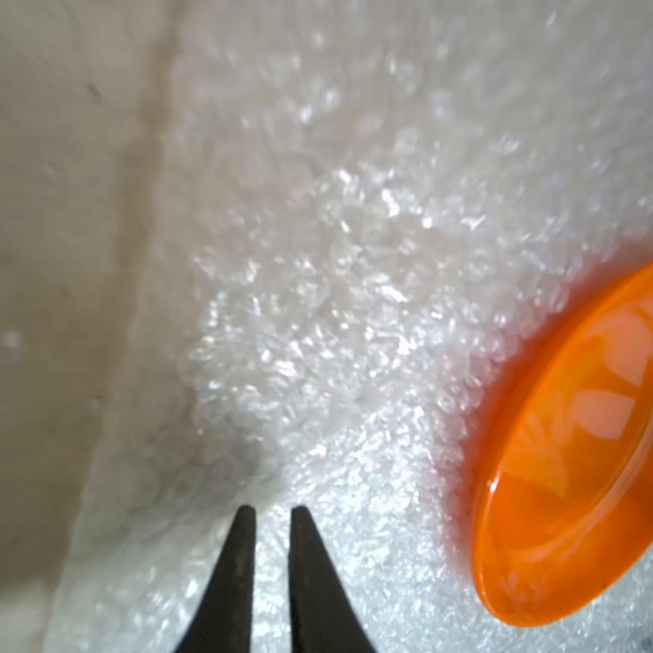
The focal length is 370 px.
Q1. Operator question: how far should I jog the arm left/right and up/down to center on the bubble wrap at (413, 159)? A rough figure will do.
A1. Right: 1 inch, up: 3 inches

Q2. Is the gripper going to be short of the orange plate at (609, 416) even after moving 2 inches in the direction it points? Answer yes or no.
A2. Yes

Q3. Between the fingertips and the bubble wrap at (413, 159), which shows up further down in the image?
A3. The fingertips

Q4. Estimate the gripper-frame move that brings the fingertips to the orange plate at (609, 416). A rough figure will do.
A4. Right: 6 inches, then down: 1 inch, then forward: 3 inches

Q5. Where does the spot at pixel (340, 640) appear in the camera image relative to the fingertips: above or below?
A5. Below

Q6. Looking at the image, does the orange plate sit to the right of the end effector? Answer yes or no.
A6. Yes

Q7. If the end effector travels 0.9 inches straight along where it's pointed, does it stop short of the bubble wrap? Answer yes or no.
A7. Yes

